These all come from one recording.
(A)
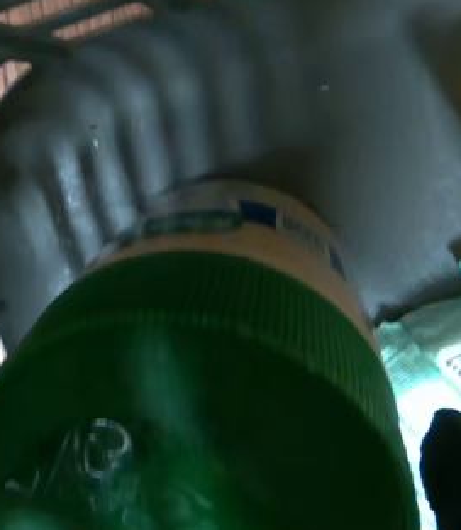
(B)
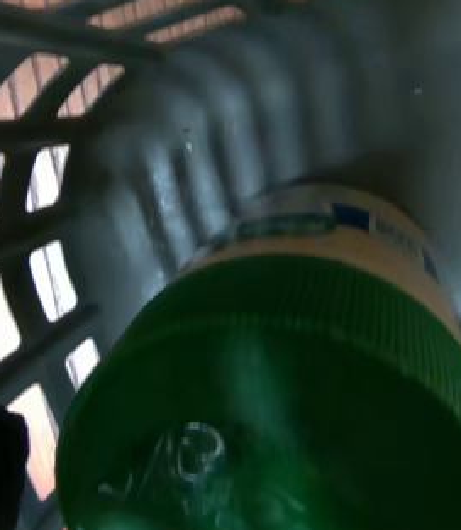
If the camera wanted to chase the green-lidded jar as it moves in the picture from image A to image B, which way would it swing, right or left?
right

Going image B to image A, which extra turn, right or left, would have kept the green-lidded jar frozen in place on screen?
left

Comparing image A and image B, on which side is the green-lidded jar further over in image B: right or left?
right

